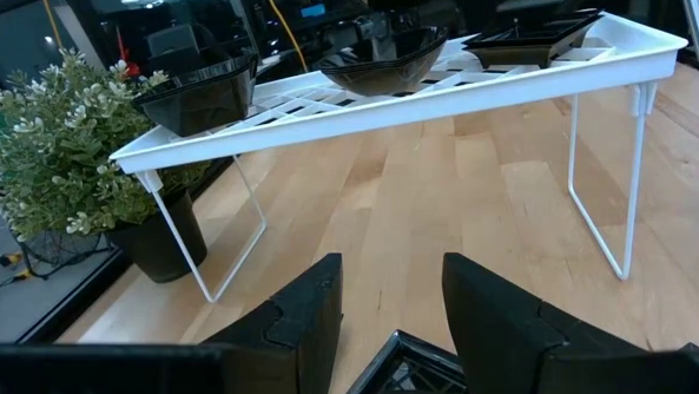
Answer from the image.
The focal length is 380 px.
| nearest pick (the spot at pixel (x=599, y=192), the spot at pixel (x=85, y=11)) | the spot at pixel (x=599, y=192) |
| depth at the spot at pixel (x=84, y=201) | 12.0 inches |
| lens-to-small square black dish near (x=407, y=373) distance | 9.2 inches |
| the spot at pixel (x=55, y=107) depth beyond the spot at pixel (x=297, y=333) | 9.2 inches |
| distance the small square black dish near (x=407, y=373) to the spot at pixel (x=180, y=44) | 126.1 inches |
